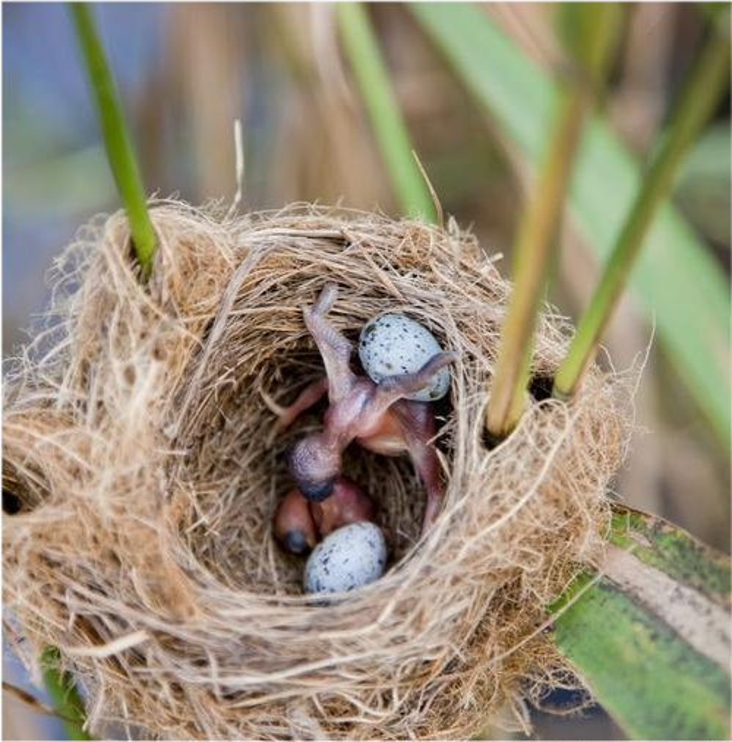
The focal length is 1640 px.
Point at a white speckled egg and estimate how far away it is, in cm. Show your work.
Location: (401, 353)
Opposite edges: (365, 325), (448, 388)
Apparent span = √((448 − 365)² + (388 − 325)²) = 104 px
Real span ≈ 1.8 cm
Distance = focal length × real span / apparent span = 1640 × 1.8 / 104 = 28.4 cm
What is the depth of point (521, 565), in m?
0.245
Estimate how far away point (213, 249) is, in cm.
26.7
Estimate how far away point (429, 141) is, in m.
0.406
